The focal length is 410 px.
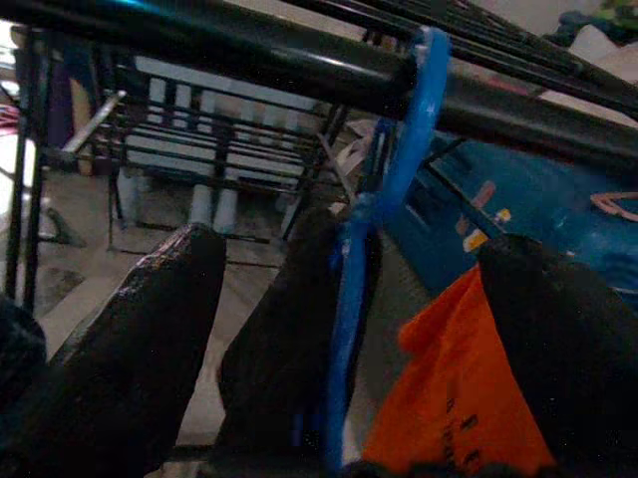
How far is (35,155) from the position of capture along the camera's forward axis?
0.63 m

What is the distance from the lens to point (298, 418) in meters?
0.11

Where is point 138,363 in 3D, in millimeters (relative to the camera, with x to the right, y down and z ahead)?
(-28, 20, 64)

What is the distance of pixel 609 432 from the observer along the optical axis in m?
0.06

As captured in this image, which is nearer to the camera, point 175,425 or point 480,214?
point 175,425

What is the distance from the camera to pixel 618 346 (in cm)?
6.2

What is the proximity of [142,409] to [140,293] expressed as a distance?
0.02 meters

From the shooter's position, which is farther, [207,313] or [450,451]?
[450,451]

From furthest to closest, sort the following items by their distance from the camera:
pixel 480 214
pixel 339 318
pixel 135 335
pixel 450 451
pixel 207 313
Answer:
pixel 480 214
pixel 450 451
pixel 339 318
pixel 207 313
pixel 135 335

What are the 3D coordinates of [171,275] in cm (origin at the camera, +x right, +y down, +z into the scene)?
(-2.7, 0.8, 7.6)

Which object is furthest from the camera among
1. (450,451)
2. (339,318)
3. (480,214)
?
(480,214)

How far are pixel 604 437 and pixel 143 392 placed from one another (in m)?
0.07

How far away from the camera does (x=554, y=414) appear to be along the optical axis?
0.236ft

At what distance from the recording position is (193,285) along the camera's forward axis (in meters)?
0.08

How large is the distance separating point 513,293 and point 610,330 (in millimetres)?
24

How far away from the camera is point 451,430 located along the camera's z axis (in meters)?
0.35

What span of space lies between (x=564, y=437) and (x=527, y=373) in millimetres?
13

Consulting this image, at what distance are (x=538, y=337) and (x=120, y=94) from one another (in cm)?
92.9

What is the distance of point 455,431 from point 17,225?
2.234 ft

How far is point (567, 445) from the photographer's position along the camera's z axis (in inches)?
2.65

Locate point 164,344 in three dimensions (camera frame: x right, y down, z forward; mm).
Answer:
(-27, 19, 71)

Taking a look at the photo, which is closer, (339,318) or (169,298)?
(169,298)

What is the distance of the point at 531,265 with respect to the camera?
8.2 centimetres
